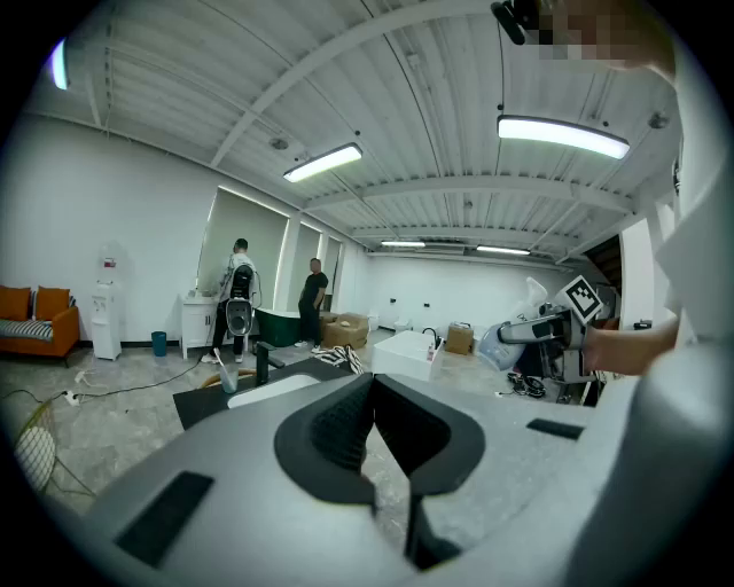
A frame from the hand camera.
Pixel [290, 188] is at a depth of 273 cm.
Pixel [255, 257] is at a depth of 283 cm.
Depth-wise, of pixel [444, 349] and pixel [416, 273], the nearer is pixel [444, 349].
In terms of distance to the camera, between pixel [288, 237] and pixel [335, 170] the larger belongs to pixel [288, 237].
